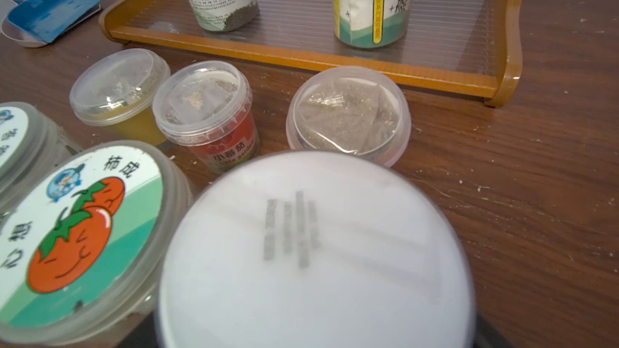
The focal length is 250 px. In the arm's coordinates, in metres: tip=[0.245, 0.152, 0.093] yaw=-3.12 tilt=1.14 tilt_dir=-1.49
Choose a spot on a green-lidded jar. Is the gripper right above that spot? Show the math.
Green-lidded jar: at (72, 260)
Spot straight below the gripper: (303, 291)
Offset right in the image ≈ -0.095 m
Offset up in the image ≈ 0.010 m
Image right, in the arm's axes = (cos(yaw), sin(yaw)) = (cos(-3.12), sin(-3.12)) = (-1.000, -0.022)
Image up, in the arm's axes = (-sin(yaw), cos(yaw)) = (0.022, -1.000)
Move = offset right · image right + offset up · image up = -0.095 · (-1.000, -0.022) + 0.010 · (0.022, -1.000) = (0.095, -0.008) m
Target = tip + move = (0.245, 0.152) + (0.095, -0.008) = (0.340, 0.144) m
Distance to move = √(0.095² + (-0.008)²) = 0.095 m
Lined up (within 0.02 m)? 0.095 ≥ 0.02, so no
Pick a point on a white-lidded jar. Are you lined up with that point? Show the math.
White-lidded jar: at (13, 141)
Spot straight below the gripper: (303, 291)
Offset right in the image ≈ -0.176 m
Offset up in the image ≈ 0.076 m
Image right, in the arm's axes = (cos(yaw), sin(yaw)) = (cos(-3.12), sin(-3.12)) = (-1.000, -0.022)
Image up, in the arm's axes = (-sin(yaw), cos(yaw)) = (0.022, -1.000)
Move = offset right · image right + offset up · image up = -0.176 · (-1.000, -0.022) + 0.076 · (0.022, -1.000) = (0.178, -0.072) m
Target = tip + move = (0.245, 0.152) + (0.178, -0.072) = (0.423, 0.080) m
Distance to move = √(0.178² + (-0.072)²) = 0.192 m
Lined up (within 0.02 m)? 0.192 ≥ 0.02, so no
